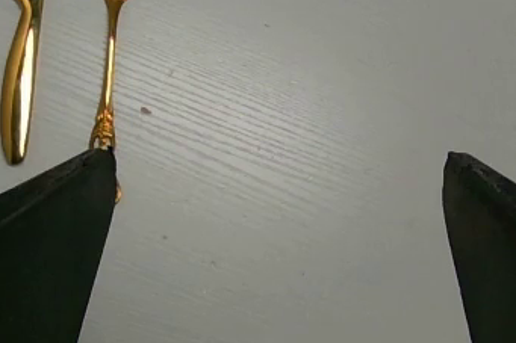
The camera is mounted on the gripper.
### Along the approach direction, how far must the gripper still advance to reach the gold knife at 26,2?
Options: 336 mm | 190 mm | 60 mm | 107 mm
190 mm

### 97 mm forward along the gripper axis — would that still leave it short of the gold fork at 112,17?
Options: No | Yes
Yes

